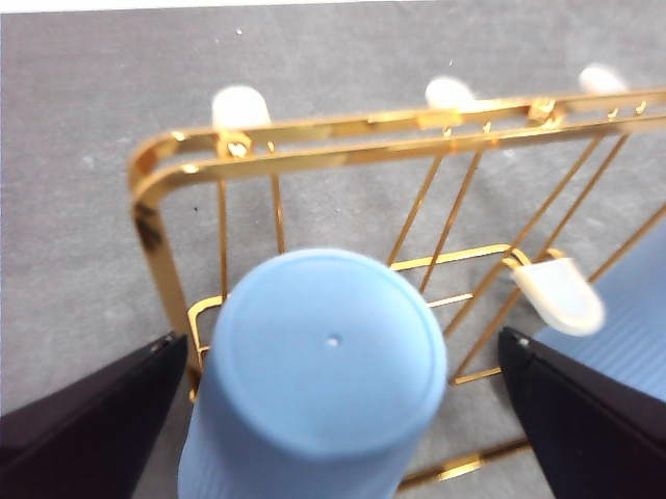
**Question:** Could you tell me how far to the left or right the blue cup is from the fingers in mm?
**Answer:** 5mm to the left

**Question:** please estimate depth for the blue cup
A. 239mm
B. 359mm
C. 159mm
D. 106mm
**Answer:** D.

